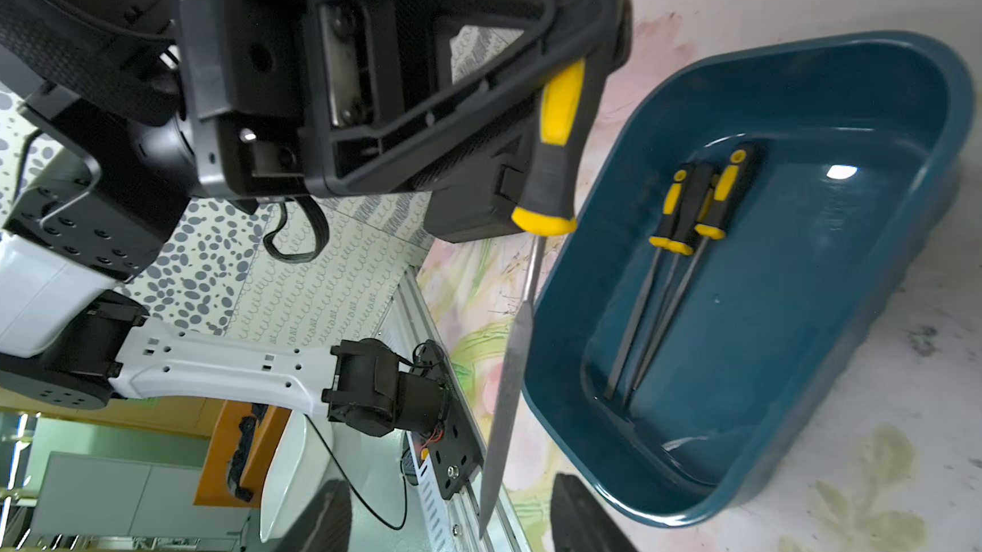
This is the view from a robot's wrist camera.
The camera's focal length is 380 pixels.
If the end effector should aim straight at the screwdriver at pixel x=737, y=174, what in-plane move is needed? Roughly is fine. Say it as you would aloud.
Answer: Right: nineteen centimetres / up: three centimetres.
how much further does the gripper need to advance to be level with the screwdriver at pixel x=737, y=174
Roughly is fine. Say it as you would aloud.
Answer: Nineteen centimetres.
